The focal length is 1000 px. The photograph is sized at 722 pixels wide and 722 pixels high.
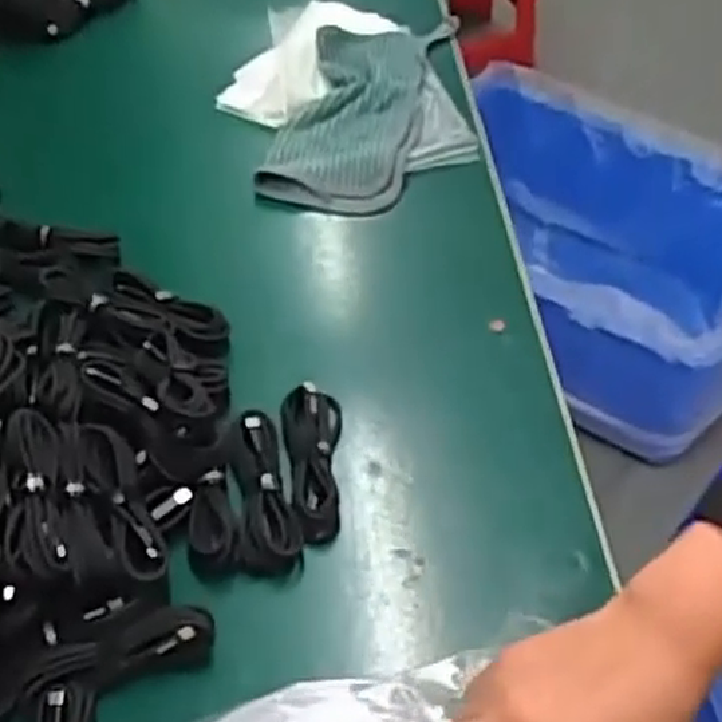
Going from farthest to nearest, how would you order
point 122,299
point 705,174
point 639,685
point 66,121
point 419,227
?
1. point 705,174
2. point 66,121
3. point 419,227
4. point 122,299
5. point 639,685

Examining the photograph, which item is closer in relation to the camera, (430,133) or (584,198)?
(430,133)

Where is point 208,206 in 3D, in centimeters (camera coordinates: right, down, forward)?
(-14.8, -14.7, 97.6)

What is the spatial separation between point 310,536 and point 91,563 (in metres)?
0.131

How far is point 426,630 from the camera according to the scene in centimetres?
56.6

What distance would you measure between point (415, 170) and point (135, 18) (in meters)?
0.337

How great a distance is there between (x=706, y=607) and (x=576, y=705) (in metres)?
0.069

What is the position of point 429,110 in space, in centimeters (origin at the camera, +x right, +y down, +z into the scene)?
(5.6, -20.8, 86.5)

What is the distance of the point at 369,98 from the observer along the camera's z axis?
0.867 m

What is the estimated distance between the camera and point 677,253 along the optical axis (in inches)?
66.98

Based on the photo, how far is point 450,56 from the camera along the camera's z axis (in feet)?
3.123

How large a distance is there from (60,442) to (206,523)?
0.101 m

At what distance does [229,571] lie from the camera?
23.39 inches

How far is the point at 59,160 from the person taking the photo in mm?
941

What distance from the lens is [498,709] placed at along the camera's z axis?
0.433 metres

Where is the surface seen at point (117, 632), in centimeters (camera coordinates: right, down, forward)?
(-13.4, 15.0, 53.3)

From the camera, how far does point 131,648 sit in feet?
1.745

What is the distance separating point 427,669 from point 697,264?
4.276 feet

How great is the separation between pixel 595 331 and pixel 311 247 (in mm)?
547

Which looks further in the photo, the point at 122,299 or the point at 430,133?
the point at 430,133

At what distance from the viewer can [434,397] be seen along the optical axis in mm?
688

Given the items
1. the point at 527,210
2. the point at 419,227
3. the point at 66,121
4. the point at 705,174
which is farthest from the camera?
the point at 527,210

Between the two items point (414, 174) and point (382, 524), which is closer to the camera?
point (382, 524)
